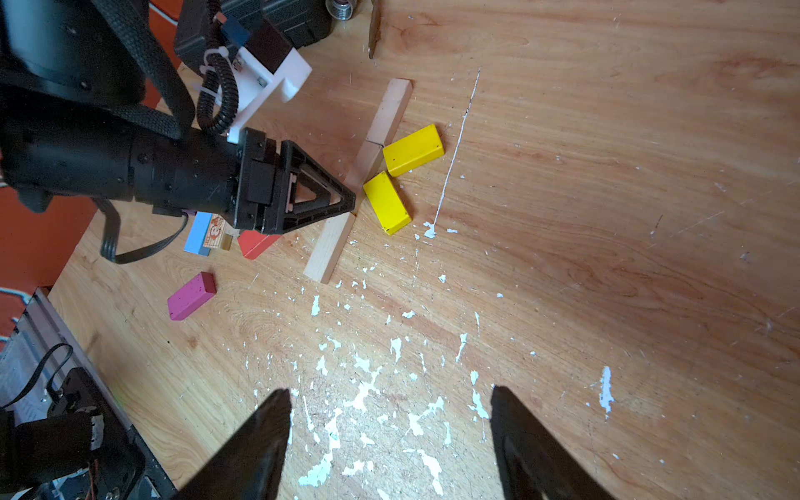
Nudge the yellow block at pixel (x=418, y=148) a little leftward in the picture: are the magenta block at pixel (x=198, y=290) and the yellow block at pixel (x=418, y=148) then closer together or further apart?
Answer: Closer together.
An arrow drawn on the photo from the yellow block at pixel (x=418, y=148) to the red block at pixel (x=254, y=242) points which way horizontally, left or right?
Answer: Left.
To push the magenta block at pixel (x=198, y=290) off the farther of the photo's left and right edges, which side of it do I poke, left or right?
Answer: Left.
